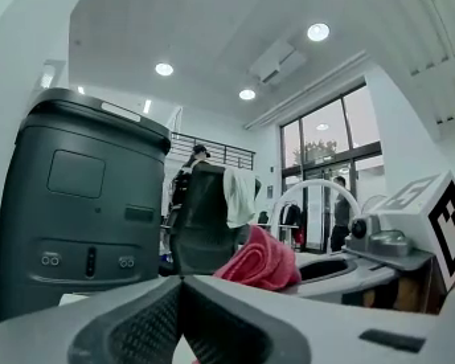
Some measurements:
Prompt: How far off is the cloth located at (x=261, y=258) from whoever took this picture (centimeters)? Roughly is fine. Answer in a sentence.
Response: The camera sees the cloth located at (x=261, y=258) at a depth of 14 cm.

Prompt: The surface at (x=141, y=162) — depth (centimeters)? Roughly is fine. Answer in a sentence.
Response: Along the camera's viewing axis, the surface at (x=141, y=162) is 66 cm out.

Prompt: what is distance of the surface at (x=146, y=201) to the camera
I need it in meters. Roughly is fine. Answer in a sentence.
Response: In this image, the depth of the surface at (x=146, y=201) is roughly 0.66 m.

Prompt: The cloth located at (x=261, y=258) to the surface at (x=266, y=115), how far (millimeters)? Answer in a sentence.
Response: The actual distance between the cloth located at (x=261, y=258) and the surface at (x=266, y=115) is close to 8417 mm.

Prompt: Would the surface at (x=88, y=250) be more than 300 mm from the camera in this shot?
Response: Yes

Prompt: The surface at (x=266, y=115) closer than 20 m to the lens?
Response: Yes

